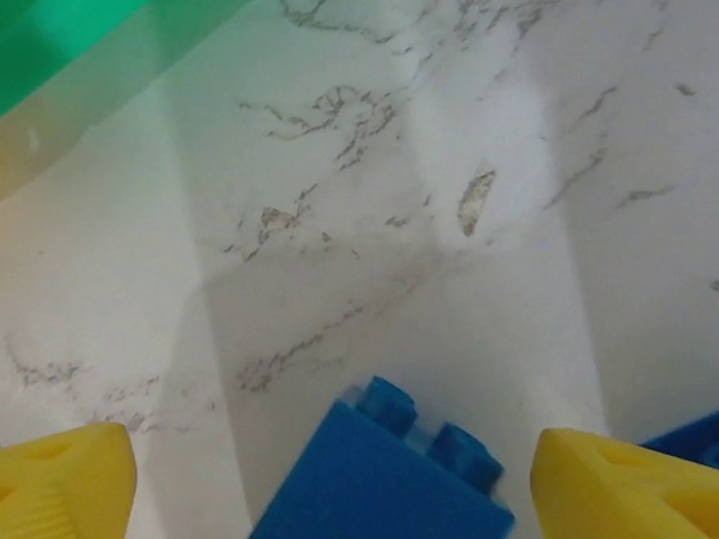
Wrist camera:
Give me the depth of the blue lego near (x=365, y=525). ~80 millimeters
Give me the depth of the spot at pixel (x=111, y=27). ~99 millimeters
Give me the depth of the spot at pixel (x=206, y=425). ~115 millimeters
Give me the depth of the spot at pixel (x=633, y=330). ~112 millimeters
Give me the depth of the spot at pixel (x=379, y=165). ~120 millimeters
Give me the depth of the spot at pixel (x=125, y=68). ~127 millimeters
